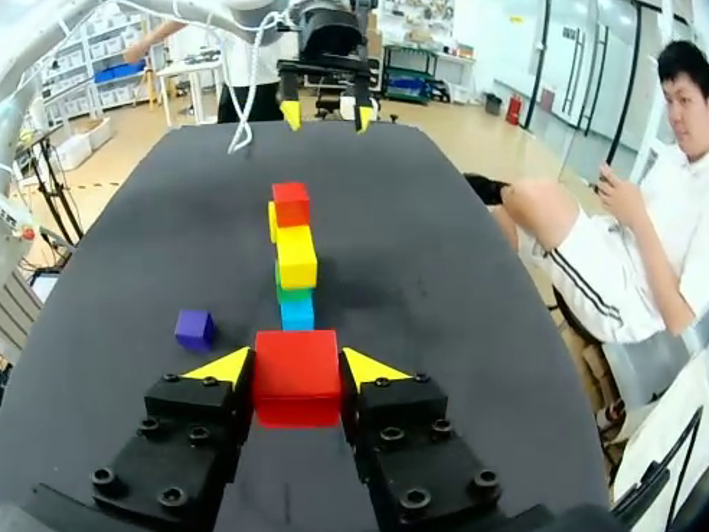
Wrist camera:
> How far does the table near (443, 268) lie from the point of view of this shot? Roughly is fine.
around 39 cm
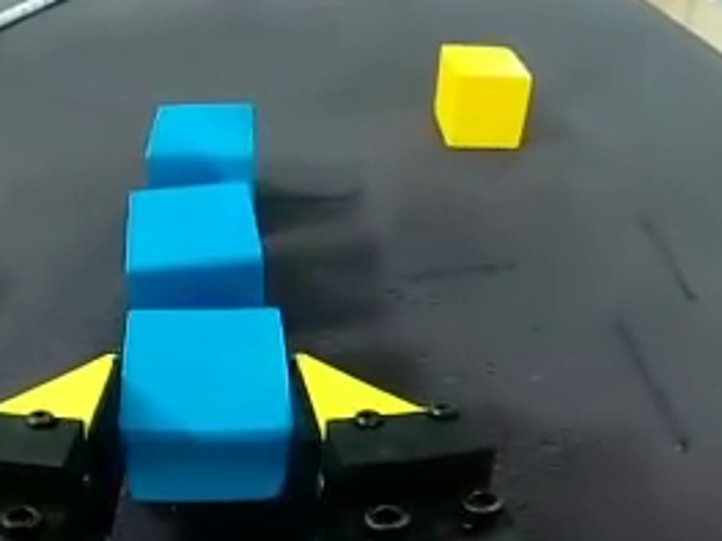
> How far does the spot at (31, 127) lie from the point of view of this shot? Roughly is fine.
around 21 cm
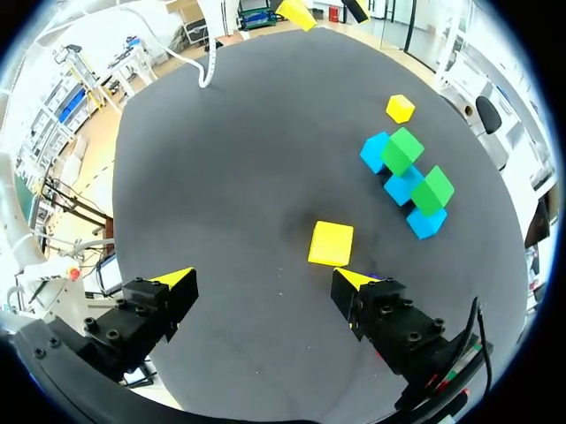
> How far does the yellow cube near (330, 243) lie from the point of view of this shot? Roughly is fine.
around 13 cm
